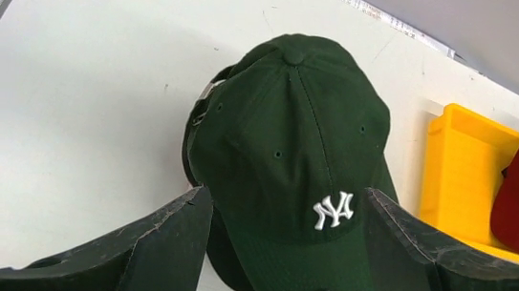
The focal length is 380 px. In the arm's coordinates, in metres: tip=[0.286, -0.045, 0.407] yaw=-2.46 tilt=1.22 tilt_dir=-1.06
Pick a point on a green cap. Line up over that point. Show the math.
Green cap: at (288, 140)
Going straight down, the gripper lands at: (169, 246)
Error right in the image ~ 0.046 m
Error up in the image ~ 0.063 m
Image right, in the arm's axes = (cos(yaw), sin(yaw)) = (cos(-2.46), sin(-2.46)) = (-0.777, -0.630)
Image up, in the arm's axes = (-sin(yaw), cos(yaw)) = (0.630, -0.777)
Move = error right * image right + error up * image up = 0.046 * (-0.777, -0.630) + 0.063 * (0.630, -0.777) = (0.004, -0.078) m
Target = tip + move = (0.286, -0.045) + (0.004, -0.078) = (0.290, -0.123) m
Length of the move = sqrt(0.004**2 + (-0.078)**2) = 0.078 m
Lined up before moving (within 0.02 m)? 0.078 >= 0.02, so no
